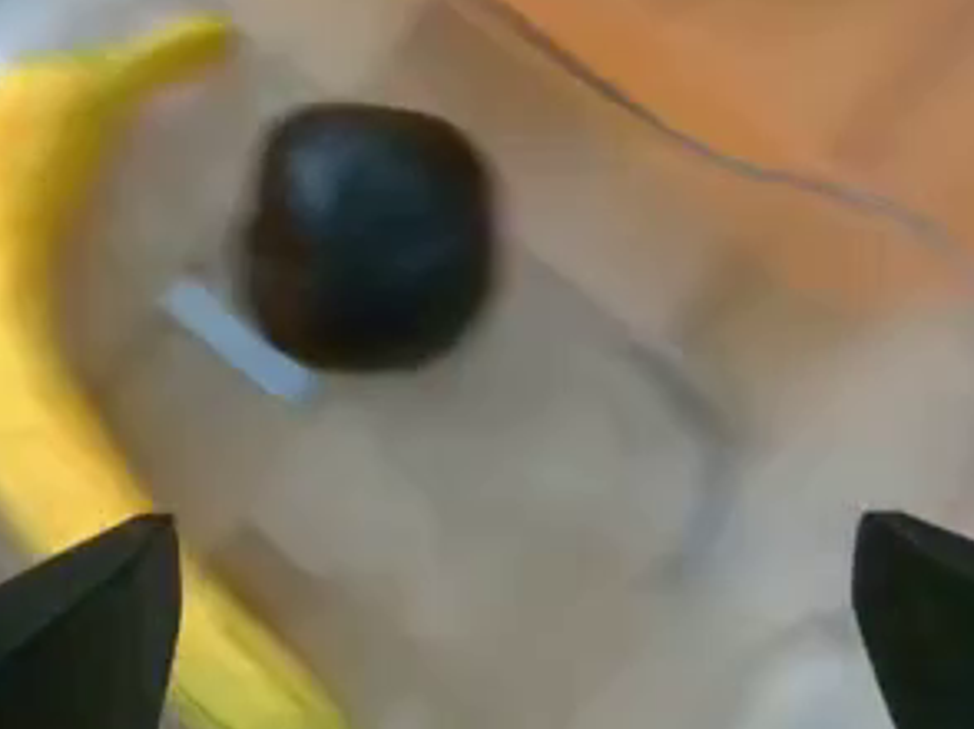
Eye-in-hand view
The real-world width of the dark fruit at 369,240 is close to 5.0cm.
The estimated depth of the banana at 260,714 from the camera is 21.1cm.
